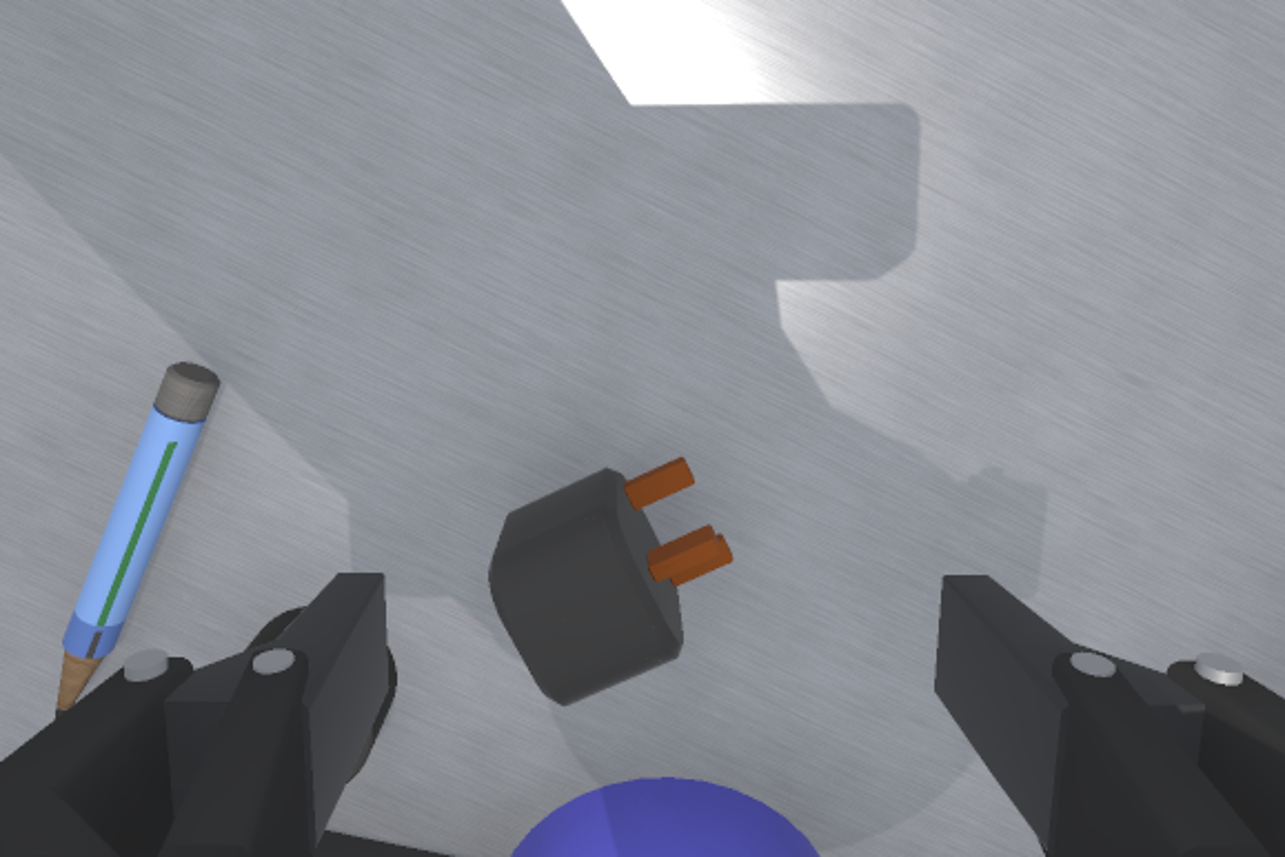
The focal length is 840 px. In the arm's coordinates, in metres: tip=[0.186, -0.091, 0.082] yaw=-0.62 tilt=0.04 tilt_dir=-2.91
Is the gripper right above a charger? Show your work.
Charger: pixel (598, 580)
Where the gripper would land: (650, 478)
Offset right in the image ~ -0.011 m
Offset up in the image ~ -0.012 m
Image right, in the arm's axes = (cos(yaw), sin(yaw)) = (cos(-0.62), sin(-0.62)) = (0.814, -0.581)
Image up, in the arm's axes = (-sin(yaw), cos(yaw)) = (0.581, 0.814)
Move = offset right * image right + offset up * image up = -0.011 * (0.814, -0.581) + (-0.012) * (0.581, 0.814) = (-0.016, -0.003) m
Target = tip + move = (0.186, -0.091) + (-0.016, -0.003) = (0.170, -0.094) m
Length of the move = sqrt((-0.016)**2 + (-0.003)**2) = 0.016 m
Lined up (within 0.02 m)? 0.016 < 0.02, so yes
